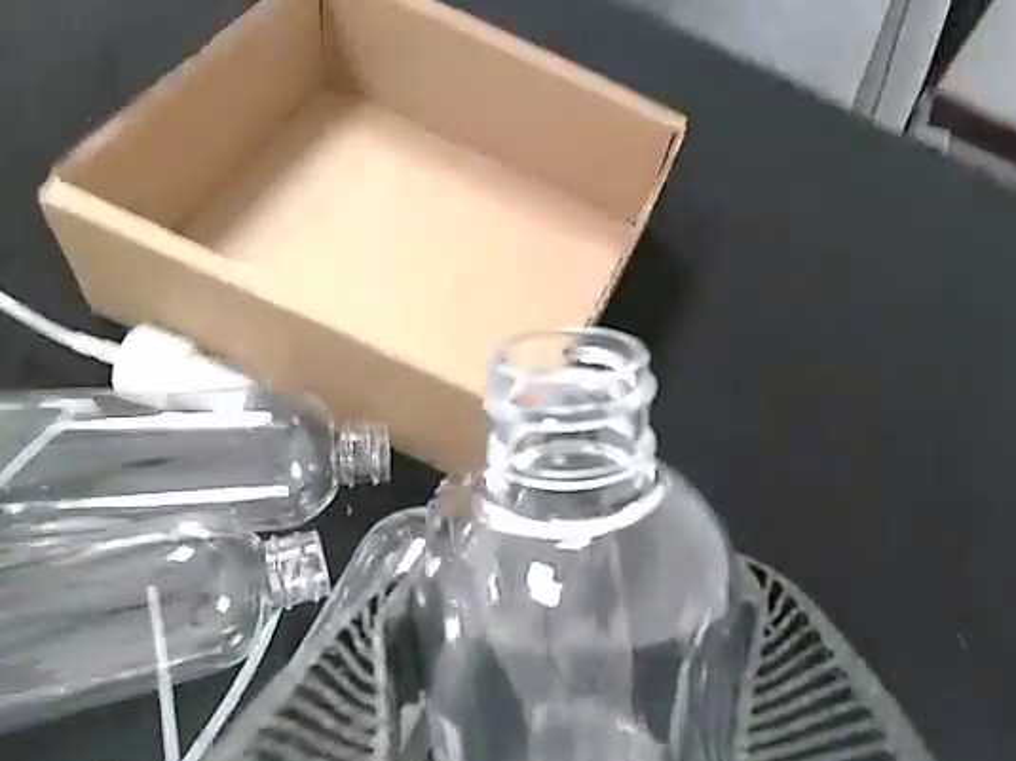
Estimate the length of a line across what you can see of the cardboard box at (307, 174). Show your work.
True span ≈ 16.7 cm
Opposite edges: (140, 98), (599, 307)
Span in pixels = √((599 − 140)² + (307 − 98)²) = 504 px
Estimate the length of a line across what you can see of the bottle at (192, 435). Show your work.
True span ≈ 3.5 cm
Opposite edges: (191, 393), (196, 514)
Span in pixels = √((196 − 191)² + (514 − 393)²) = 121 px
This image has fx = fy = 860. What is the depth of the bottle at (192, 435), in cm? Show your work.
Distance = focal length × true span / span in pixels = 860 × 3.5 / 121 = 24.9 cm
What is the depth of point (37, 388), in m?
0.266
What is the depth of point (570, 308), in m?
0.319
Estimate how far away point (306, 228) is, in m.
0.315
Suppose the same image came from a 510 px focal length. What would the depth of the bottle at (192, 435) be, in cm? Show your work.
Distance = focal length × true span / span in pixels = 510 × 3.5 / 121 = 14.8 cm
